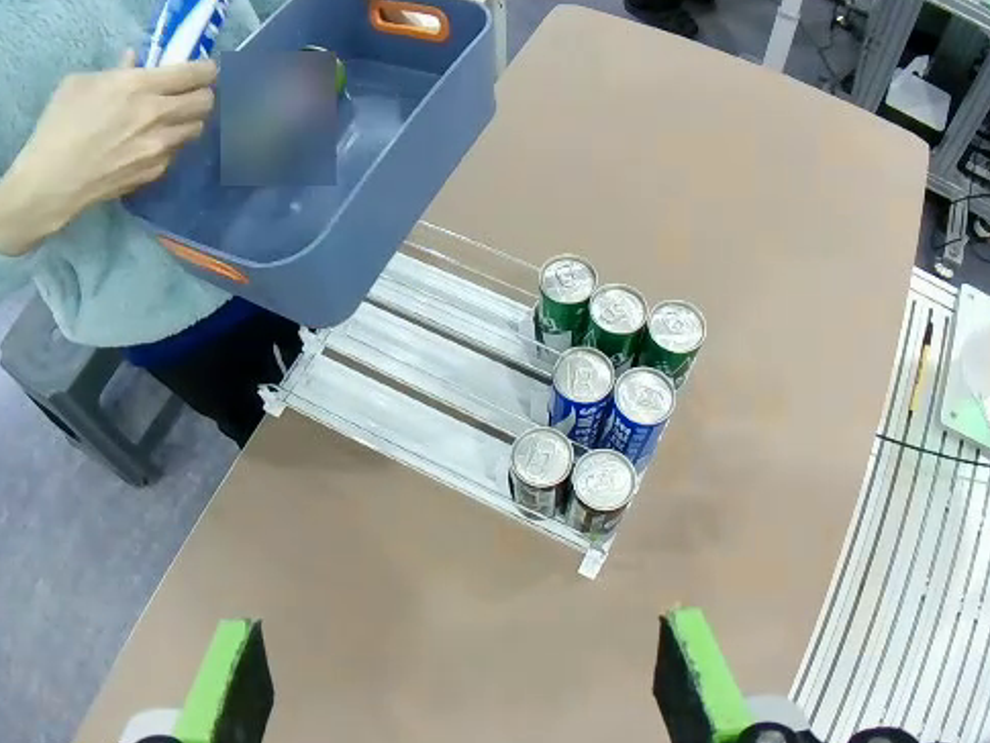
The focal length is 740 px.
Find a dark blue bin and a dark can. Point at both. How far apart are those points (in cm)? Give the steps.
Dark blue bin: pixel (282, 231), depth ~ 57.9 cm
Dark can: pixel (539, 454), depth ~ 59.0 cm
Difference in the image plane ~ 27.7 cm
Depth difference = 59.0 - 57.9 = 1.1 cm
Distance = sqrt(difference in the image plane**2 + depth difference**2) = sqrt(27.7**2 + 1.1**2) = 27.7 cm
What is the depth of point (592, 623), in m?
0.652
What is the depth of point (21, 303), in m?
1.939
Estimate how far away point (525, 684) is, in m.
0.635
